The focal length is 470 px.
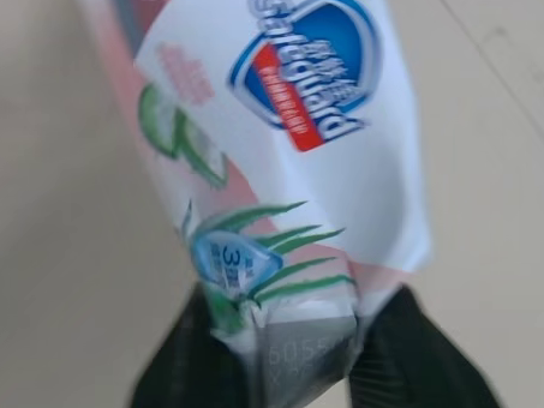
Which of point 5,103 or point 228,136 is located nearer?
point 228,136

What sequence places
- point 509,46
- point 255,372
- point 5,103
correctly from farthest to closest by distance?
1. point 509,46
2. point 5,103
3. point 255,372

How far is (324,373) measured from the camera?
7.1 centimetres

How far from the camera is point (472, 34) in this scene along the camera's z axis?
25.6cm

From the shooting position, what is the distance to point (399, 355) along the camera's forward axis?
63 mm

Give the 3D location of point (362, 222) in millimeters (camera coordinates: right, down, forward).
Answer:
(14, 3, 73)

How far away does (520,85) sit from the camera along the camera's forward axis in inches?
10.57

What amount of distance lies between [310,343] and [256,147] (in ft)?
0.102

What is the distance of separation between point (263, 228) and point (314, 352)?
0.78 inches

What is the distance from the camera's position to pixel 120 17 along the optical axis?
79mm

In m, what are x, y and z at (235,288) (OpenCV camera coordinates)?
(-0.005, 0.012, 0.067)

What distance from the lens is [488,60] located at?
0.847 feet

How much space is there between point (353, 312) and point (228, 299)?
0.060 ft

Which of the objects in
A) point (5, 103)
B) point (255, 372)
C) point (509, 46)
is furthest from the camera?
point (509, 46)

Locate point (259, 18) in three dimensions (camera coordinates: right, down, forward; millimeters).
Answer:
(-2, -32, 84)

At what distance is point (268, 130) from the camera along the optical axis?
7.6 cm

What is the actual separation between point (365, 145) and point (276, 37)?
24 mm

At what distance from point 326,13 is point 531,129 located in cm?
22.2

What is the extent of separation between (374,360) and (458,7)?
0.782ft

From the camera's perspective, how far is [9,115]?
0.398 feet

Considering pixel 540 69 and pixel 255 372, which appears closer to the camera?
pixel 255 372

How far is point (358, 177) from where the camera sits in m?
0.077
